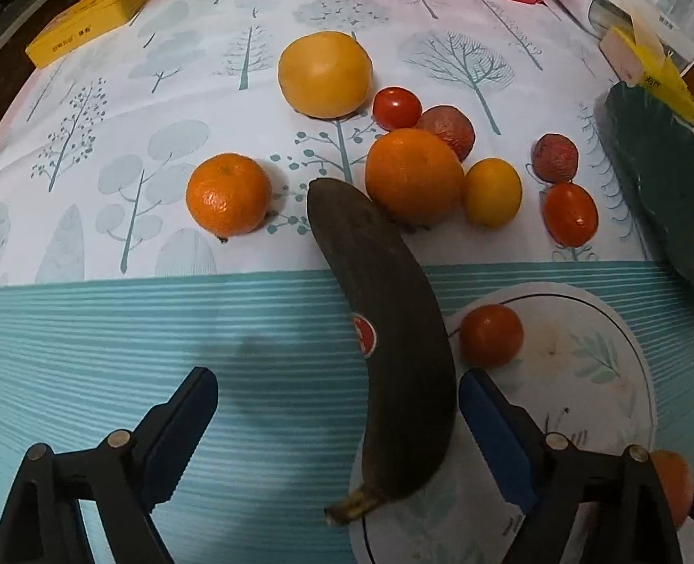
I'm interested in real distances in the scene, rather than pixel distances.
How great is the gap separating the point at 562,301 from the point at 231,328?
6.72 inches

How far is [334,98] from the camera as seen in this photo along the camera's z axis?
6.00 inches

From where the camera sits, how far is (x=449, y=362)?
0.115m

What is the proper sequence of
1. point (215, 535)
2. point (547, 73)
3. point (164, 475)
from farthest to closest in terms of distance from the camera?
point (547, 73) → point (215, 535) → point (164, 475)

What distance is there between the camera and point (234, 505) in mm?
119

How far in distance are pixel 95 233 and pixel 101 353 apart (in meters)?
0.074

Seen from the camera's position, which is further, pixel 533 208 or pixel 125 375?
pixel 533 208

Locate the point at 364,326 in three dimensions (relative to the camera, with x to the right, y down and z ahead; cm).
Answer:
(0.7, 1.7, 12.1)

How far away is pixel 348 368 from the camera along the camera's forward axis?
139 mm

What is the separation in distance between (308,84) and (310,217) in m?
0.072

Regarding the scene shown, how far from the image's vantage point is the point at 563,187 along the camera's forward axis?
145 mm

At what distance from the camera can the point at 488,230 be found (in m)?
0.160

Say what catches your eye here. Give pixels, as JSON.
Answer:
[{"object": "yellow box", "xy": [90, 18]}]

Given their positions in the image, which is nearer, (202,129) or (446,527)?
(446,527)

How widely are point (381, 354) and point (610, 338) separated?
147 millimetres

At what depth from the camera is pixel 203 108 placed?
0.181m

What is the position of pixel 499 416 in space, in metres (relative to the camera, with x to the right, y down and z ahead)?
(0.041, 0.036, 0.076)

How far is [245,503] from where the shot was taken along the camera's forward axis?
0.120 m
